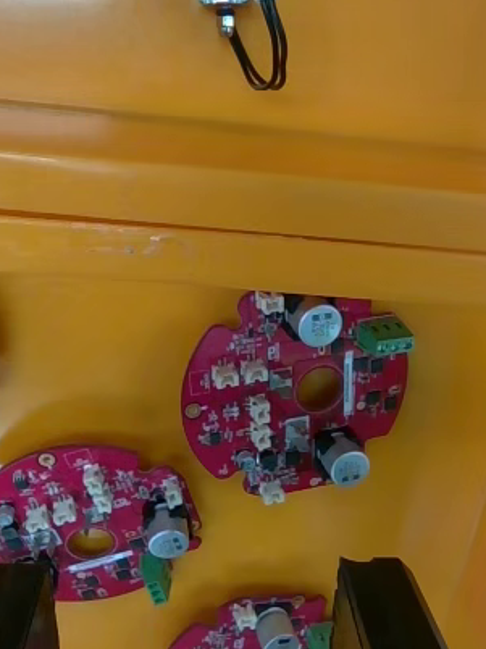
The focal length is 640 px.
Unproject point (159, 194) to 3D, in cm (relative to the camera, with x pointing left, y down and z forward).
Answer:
(2.1, -3.2, 15.4)

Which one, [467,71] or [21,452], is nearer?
[467,71]

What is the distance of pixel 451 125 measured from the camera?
221 mm

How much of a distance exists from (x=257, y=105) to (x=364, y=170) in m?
0.05

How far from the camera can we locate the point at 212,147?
182mm

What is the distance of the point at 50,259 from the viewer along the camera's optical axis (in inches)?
6.19

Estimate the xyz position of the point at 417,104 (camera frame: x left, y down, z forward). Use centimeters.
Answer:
(-6.0, -7.6, 21.7)

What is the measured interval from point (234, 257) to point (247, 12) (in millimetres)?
90

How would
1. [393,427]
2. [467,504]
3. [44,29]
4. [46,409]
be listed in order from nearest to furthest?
1. [44,29]
2. [46,409]
3. [393,427]
4. [467,504]

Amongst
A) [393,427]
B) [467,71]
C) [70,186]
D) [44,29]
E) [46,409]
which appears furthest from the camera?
[393,427]

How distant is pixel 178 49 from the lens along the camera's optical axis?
0.655 feet

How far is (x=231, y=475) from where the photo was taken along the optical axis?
0.828 ft

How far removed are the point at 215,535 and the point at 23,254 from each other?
0.559 feet

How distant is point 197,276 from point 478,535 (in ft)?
0.68

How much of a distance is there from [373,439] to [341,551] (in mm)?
59

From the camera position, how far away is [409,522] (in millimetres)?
292

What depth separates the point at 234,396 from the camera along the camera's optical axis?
0.778ft

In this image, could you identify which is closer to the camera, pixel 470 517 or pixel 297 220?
pixel 297 220

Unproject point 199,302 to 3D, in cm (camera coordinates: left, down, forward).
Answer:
(1.6, -0.8, 23.4)

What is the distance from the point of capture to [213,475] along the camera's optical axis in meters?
0.27

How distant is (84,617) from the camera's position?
0.954ft

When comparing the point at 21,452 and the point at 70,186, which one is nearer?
the point at 70,186
